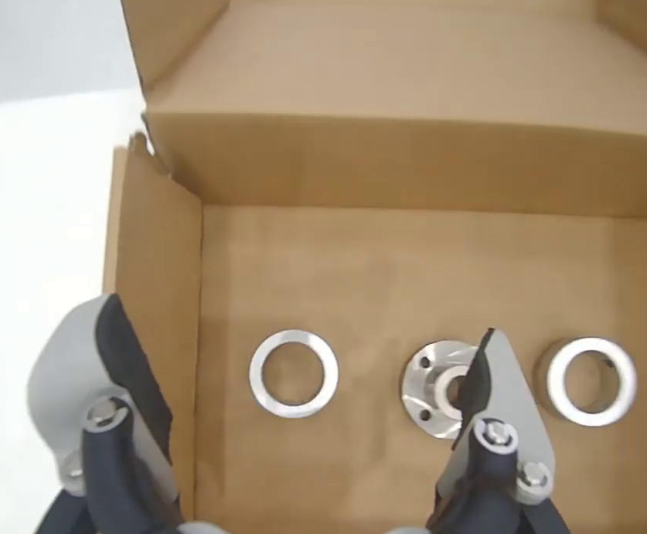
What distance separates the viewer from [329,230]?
23.0 cm

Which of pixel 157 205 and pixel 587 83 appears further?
pixel 587 83

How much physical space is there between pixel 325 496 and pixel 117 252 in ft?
0.56

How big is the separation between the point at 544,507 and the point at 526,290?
0.17 metres

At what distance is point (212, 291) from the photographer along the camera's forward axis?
22.0 centimetres

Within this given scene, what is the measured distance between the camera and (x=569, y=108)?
18.5cm

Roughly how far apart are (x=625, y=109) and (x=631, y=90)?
0.03 meters

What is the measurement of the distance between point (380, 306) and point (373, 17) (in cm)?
21.5

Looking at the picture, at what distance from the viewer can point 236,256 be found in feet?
0.74

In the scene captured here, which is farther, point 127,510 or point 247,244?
point 247,244

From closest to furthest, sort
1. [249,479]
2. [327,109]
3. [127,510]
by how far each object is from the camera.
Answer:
1. [127,510]
2. [327,109]
3. [249,479]

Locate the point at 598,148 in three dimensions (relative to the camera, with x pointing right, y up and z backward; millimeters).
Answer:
(132, 57, -186)

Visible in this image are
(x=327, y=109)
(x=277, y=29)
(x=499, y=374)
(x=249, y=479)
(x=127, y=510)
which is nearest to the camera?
(x=127, y=510)

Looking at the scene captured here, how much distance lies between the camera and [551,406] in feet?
0.67

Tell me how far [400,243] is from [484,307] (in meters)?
0.06

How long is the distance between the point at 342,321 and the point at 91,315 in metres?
0.15

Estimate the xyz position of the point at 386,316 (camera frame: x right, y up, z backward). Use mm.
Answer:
(37, -29, -221)

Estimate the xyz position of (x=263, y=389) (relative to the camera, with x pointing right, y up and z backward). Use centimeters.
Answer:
(-3.4, -6.9, -20.0)

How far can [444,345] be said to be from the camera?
0.21 meters

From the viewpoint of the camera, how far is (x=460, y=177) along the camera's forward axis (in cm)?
20.7

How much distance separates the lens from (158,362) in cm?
17.4

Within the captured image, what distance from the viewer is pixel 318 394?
200mm

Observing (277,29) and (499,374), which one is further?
(277,29)
